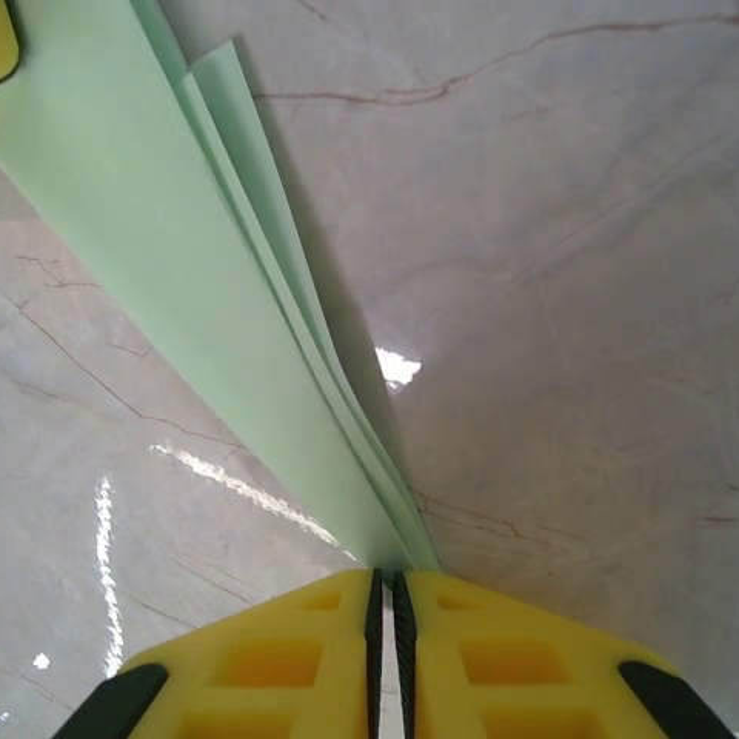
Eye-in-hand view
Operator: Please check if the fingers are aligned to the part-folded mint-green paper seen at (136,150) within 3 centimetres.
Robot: No.
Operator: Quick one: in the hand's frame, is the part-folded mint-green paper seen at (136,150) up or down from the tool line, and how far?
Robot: 6.3 centimetres up.
